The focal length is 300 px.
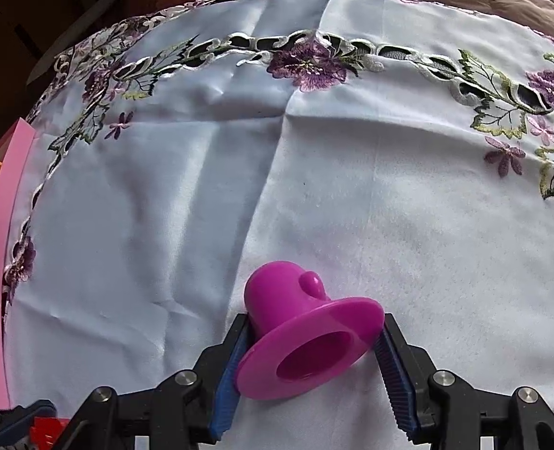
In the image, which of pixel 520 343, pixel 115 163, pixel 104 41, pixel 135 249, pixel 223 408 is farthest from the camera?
pixel 104 41

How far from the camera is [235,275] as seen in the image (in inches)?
5.51

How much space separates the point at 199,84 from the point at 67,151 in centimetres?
13.5

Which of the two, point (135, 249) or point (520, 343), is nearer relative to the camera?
point (520, 343)

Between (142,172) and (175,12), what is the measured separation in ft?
0.885

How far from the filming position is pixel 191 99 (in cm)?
19.8

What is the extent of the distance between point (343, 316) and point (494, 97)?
19.1cm

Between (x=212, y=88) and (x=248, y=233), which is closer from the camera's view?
(x=248, y=233)

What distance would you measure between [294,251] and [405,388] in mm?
82

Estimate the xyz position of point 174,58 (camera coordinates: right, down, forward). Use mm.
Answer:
(-99, -154, 232)

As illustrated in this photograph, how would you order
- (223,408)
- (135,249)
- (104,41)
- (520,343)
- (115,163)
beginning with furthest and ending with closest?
(104,41), (115,163), (135,249), (520,343), (223,408)

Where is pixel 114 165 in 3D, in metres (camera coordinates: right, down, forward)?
(-0.118, -0.044, 0.188)

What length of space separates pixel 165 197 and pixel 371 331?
0.435 feet

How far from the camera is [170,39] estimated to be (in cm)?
25.7

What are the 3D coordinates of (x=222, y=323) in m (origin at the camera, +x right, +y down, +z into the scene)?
(-0.026, 0.045, 0.131)

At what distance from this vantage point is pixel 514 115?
14.7 centimetres

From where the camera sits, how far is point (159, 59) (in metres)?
0.240

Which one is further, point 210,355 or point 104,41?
point 104,41

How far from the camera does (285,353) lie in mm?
93

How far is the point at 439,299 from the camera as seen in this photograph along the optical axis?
11.7 centimetres

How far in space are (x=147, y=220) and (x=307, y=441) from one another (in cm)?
14.3

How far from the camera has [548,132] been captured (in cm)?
13.7

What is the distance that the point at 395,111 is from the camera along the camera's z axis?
162 mm
